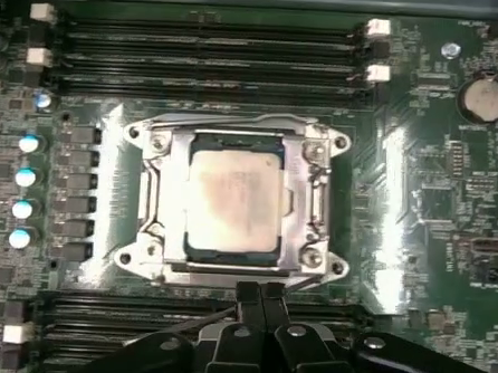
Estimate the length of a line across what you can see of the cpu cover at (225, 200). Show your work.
Real size ≈ 7.3 cm
Opposite edges: (224, 281), (227, 116)
Size in pixels = √((227 - 224)² + (281 - 116)²) = 165 px
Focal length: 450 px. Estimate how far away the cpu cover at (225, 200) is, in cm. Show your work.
Distance = focal length · real size / size in pixels = 450 · 7.3 / 165 = 19.9 cm
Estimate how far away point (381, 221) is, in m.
0.199
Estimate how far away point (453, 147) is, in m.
0.203
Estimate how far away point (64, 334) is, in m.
0.189
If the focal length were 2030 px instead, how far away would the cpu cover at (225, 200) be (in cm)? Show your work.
Distance = focal length · real size / size in pixels = 2030 · 7.3 / 165 = 89.8 cm
